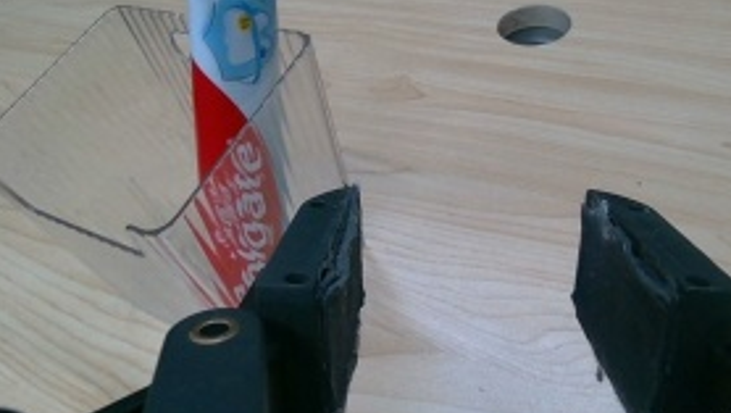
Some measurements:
Comparing the spot at pixel column 332, row 230 and the spot at pixel column 635, row 85, the smaller distance from the camera belongs to the spot at pixel column 332, row 230.
The spot at pixel column 332, row 230 and the spot at pixel column 635, row 85 sit about 11.5 in from each other.
The spot at pixel column 156, row 219 sits 11.8 in from the camera.
The Euclidean distance from the spot at pixel column 156, row 219 to the spot at pixel column 453, row 24 measures 9.4 in.
From the viewpoint of this photo, the spot at pixel column 711, row 364 is 2.7 in away.
The spot at pixel column 232, row 74 appears at a camera distance of 7.3 in.
The spot at pixel column 248, row 240 has a depth from the camera of 8.2 in.
The range from the camera to the spot at pixel column 453, row 24 is 15.9 in.
